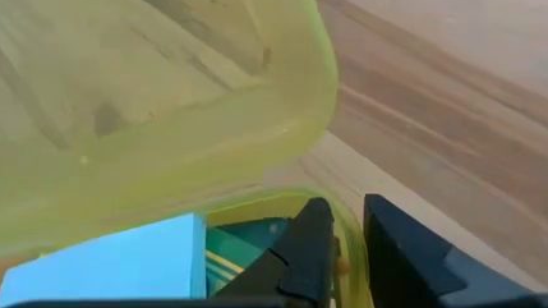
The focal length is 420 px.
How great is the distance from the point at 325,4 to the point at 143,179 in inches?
4.76

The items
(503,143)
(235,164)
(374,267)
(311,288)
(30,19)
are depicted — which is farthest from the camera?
(30,19)

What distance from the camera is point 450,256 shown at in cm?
6.9

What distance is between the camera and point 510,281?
2.37 inches

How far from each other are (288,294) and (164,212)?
142mm

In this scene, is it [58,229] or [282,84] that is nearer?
[282,84]

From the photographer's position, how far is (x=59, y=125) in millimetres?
250

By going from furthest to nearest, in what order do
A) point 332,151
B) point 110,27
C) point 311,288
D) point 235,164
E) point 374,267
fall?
point 110,27, point 235,164, point 332,151, point 374,267, point 311,288

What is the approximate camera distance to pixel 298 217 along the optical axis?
91 mm

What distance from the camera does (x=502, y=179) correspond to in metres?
0.134

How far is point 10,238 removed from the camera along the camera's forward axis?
9.35 inches

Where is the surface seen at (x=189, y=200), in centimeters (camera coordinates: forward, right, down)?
(18.9, -3.7, 2.0)

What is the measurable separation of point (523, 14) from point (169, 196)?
16.7 cm

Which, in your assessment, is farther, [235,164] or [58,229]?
[58,229]

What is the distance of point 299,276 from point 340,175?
0.099m

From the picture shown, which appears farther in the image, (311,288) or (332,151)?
(332,151)

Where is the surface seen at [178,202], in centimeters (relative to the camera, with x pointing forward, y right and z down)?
(19.1, -4.2, 2.2)

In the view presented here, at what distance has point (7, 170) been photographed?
0.260 metres

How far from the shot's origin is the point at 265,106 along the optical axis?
19.1 cm

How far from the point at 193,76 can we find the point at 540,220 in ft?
0.546

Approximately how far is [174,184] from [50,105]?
11.8 cm

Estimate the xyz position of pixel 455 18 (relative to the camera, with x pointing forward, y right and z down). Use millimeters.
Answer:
(160, 74, -55)

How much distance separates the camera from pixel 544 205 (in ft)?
0.412
